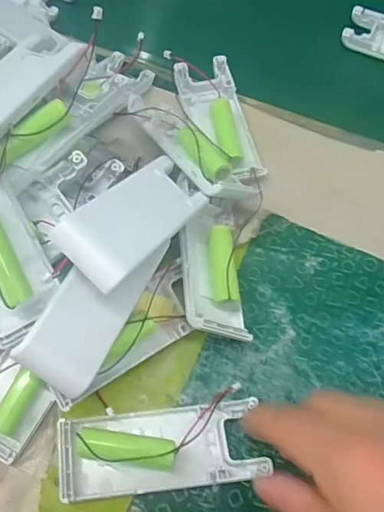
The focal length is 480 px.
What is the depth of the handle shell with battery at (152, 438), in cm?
24.3
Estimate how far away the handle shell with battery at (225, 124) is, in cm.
33.2
